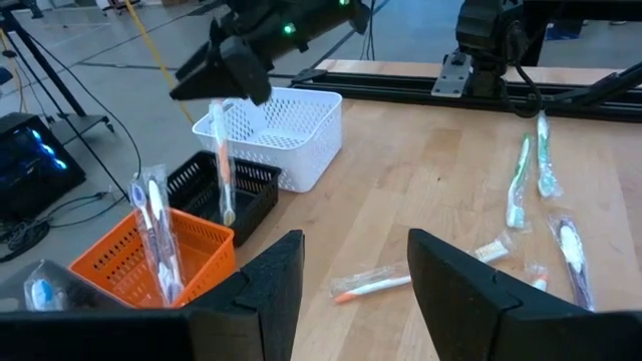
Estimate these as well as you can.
What sideways direction in this view does the black bin seen at <193, 181> need to be moved for it to be in line with the gripper? Right
quick one: in the image, would the orange bin seen at <112, 265> go down or up to get to the black bin seen at <193, 181>? Up
Name the horizontal side of the gripper, as seen in the picture, where the orange bin seen at <112, 265> is. Left
Does forward motion of 830 millimeters put the gripper's fingertips on the near side of the point level with the black bin seen at <193, 181>? No
